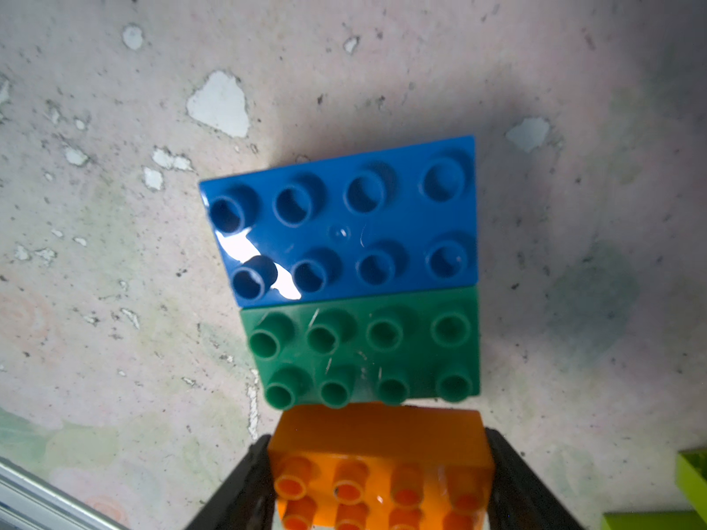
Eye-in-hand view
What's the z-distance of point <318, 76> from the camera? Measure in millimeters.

Maybe 98 millimeters.

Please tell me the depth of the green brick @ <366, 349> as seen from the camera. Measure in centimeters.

It's about 8.0 centimeters away.

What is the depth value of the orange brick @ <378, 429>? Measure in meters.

0.085 meters from the camera.

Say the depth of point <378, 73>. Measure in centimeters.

Around 9.5 centimeters.

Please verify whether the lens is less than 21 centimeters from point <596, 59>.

yes

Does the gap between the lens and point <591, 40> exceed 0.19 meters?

no

